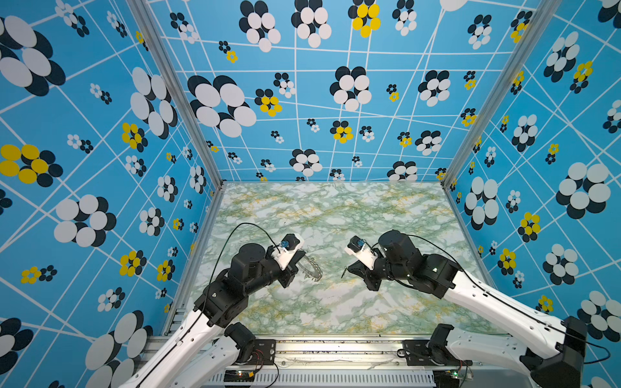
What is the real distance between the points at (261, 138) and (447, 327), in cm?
97.7
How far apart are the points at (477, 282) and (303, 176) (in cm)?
91.4
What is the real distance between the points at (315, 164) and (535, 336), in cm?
95.9
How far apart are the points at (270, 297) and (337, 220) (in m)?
0.426
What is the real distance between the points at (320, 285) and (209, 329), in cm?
49.4
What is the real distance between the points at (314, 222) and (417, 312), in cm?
52.5
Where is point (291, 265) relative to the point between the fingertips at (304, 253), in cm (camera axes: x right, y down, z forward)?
-2.8, 1.3, -8.7
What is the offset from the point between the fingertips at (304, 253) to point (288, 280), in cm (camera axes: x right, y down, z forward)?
-3.5, 5.0, -9.2
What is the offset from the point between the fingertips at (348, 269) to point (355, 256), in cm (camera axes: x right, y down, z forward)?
0.6, -6.0, -9.3
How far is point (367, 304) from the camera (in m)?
0.848
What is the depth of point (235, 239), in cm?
102.0
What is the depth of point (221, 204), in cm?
114.8
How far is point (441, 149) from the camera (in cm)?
110.7
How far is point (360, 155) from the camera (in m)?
1.140
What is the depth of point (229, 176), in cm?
123.1
